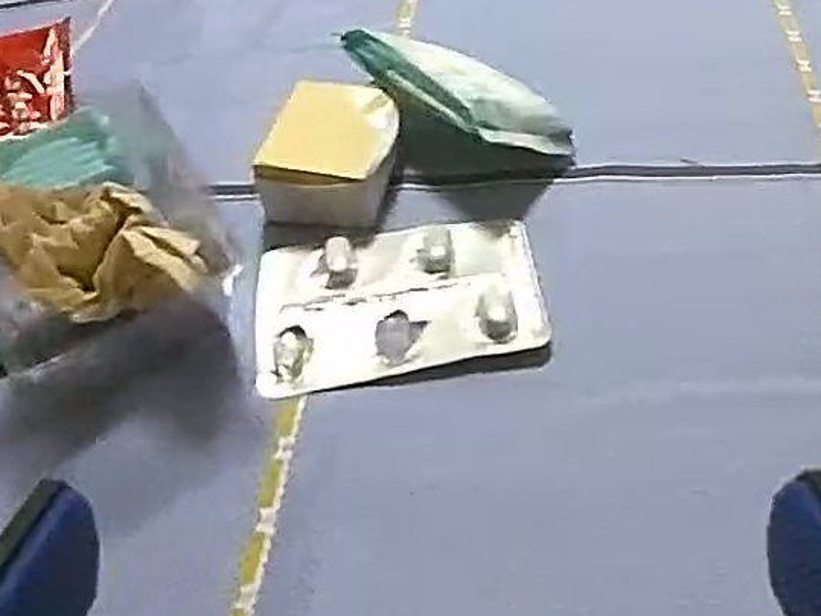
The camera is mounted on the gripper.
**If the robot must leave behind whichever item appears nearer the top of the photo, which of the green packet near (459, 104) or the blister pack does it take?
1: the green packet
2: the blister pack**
2: the blister pack

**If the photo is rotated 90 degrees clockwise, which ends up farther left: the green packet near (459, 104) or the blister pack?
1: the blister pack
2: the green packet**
1: the blister pack

